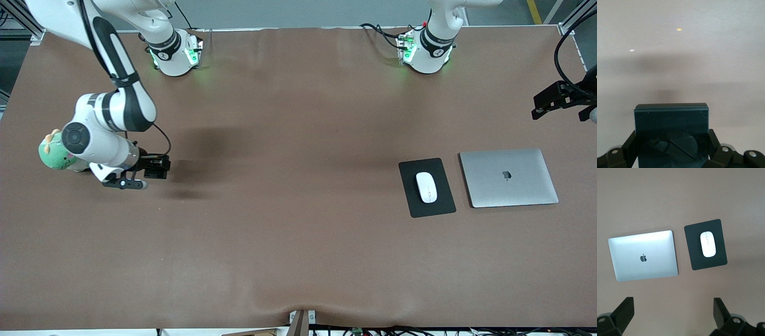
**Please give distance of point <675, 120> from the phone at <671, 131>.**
0.5 in

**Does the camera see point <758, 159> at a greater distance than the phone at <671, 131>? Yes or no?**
no

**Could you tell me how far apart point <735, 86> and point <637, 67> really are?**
6.7 in

